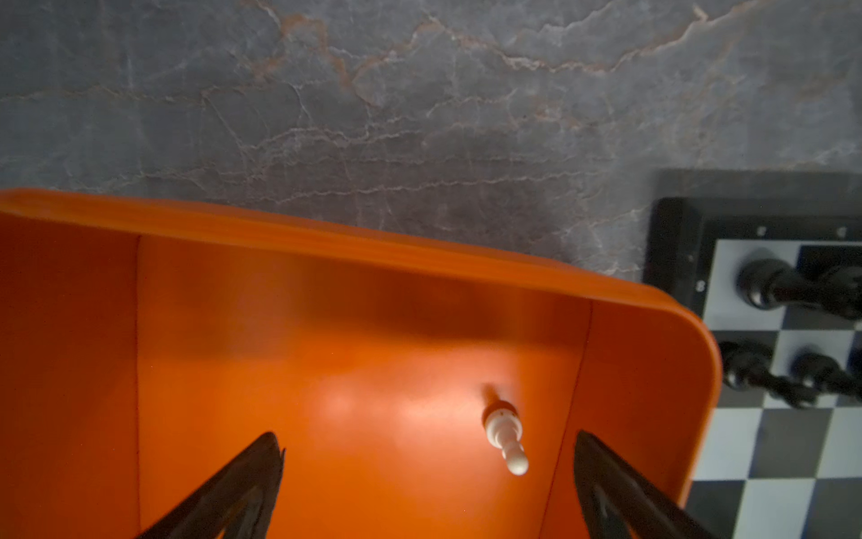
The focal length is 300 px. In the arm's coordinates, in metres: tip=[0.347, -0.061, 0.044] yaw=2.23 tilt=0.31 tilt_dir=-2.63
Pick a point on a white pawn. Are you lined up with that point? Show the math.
White pawn: at (504, 429)
Going straight down, the gripper lands at: (421, 387)
Gap right in the image: about 0.032 m
Gap up in the image: about -0.014 m
Image right, in the arm's axes = (cos(yaw), sin(yaw)) = (cos(2.23), sin(2.23)) = (-0.612, 0.790)
Image up, in the arm's axes = (-sin(yaw), cos(yaw)) = (-0.790, -0.612)
Move = gap right * image right + gap up * image up = 0.032 * (-0.612, 0.790) + (-0.014) * (-0.790, -0.612) = (-0.009, 0.034) m
New position = tip + move = (0.347, -0.061) + (-0.009, 0.034) = (0.338, -0.027) m
Length of the move = sqrt((-0.009)^2 + 0.034^2) = 0.035 m
Lined up (within 0.02 m)? 0.035 >= 0.02, so no
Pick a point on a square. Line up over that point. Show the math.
Square: at (776, 453)
Going straight down, the gripper lands at: (421, 387)
Gap right in the image: about 0.149 m
Gap up in the image: about -0.026 m
Image right, in the arm's axes = (cos(yaw), sin(yaw)) = (cos(2.23), sin(2.23)) = (-0.612, 0.790)
Image up, in the arm's axes = (-sin(yaw), cos(yaw)) = (-0.790, -0.612)
Move = gap right * image right + gap up * image up = 0.149 * (-0.612, 0.790) + (-0.026) * (-0.790, -0.612) = (-0.071, 0.134) m
New position = tip + move = (0.347, -0.061) + (-0.071, 0.134) = (0.276, 0.073) m
Length of the move = sqrt((-0.071)^2 + 0.134^2) = 0.152 m
Lined up to begin with (within 0.02 m)? 0.152 >= 0.02, so no
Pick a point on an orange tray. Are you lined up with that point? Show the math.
Orange tray: at (195, 326)
Going straight down, the gripper lands at: (421, 387)
Gap right in the image: about -0.090 m
Gap up in the image: about 0.027 m
Image right, in the arm's axes = (cos(yaw), sin(yaw)) = (cos(2.23), sin(2.23)) = (-0.612, 0.790)
Image up, in the arm's axes = (-sin(yaw), cos(yaw)) = (-0.790, -0.612)
Move = gap right * image right + gap up * image up = -0.090 * (-0.612, 0.790) + 0.027 * (-0.790, -0.612) = (0.034, -0.088) m
New position = tip + move = (0.347, -0.061) + (0.034, -0.088) = (0.381, -0.149) m
Length of the move = sqrt(0.034^2 + (-0.088)^2) = 0.094 m
Lined up (within 0.02 m)? 0.094 >= 0.02, so no
